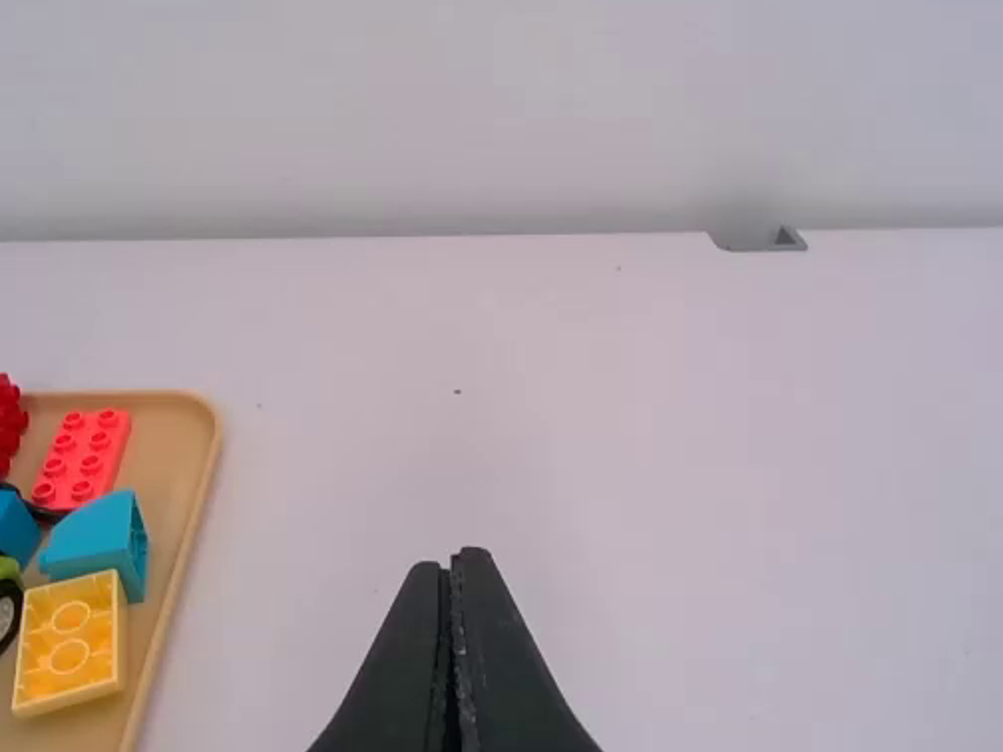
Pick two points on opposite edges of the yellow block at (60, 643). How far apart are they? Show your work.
Actual span ~ 3.7 cm
Edges: (18, 642), (123, 645)
Span in pixels = sqrt((123 - 18)**2 + (645 - 642)**2) = 105 px
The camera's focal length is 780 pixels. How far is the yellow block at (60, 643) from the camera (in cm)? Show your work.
Depth = focal length * actual span / span in pixels = 780 * 3.7 / 105 = 27.5 cm
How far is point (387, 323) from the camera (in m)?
0.47
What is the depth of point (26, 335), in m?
0.46
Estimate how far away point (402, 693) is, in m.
0.06
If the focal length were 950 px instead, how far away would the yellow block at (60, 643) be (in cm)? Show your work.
Depth = focal length * actual span / span in pixels = 950 * 3.7 / 105 = 33.5 cm
